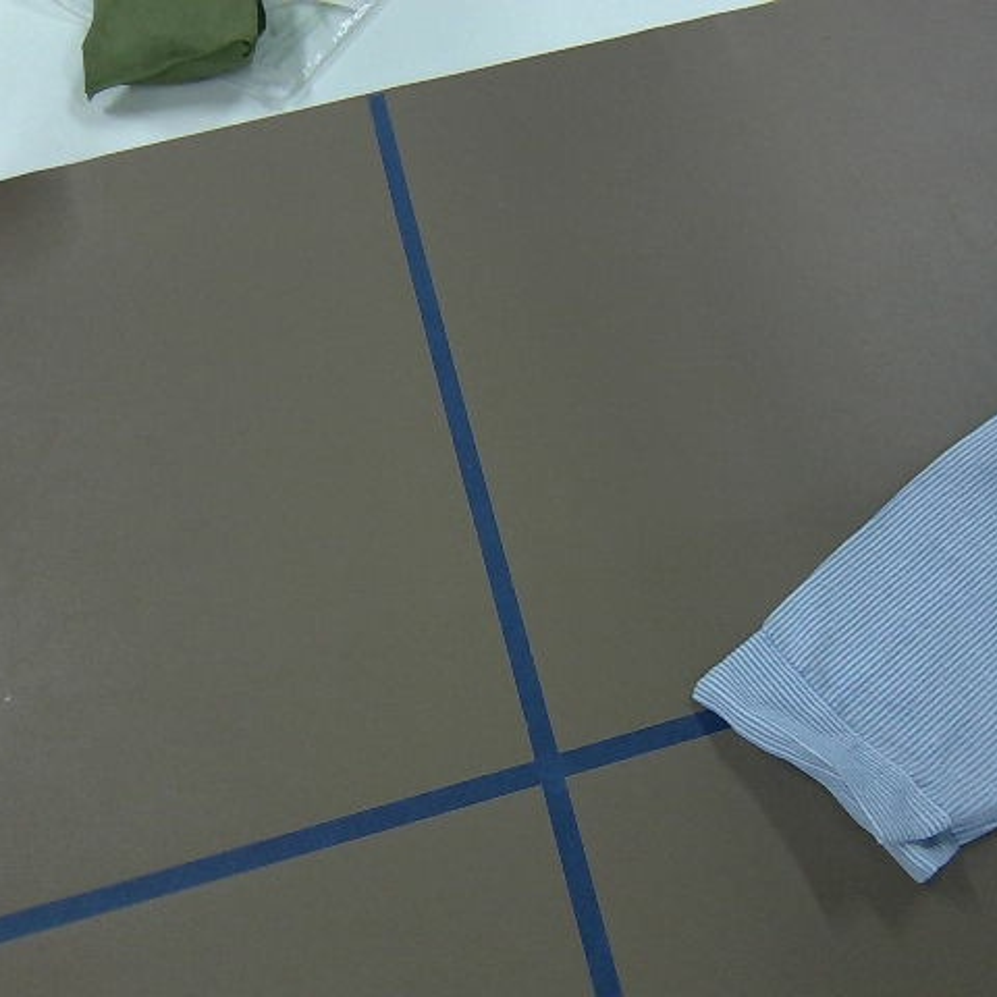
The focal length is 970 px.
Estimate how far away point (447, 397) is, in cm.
47.8
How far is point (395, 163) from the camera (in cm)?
54.2
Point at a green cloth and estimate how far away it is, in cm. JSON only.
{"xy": [140, 40], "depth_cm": 62.5}
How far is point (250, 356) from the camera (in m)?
0.49
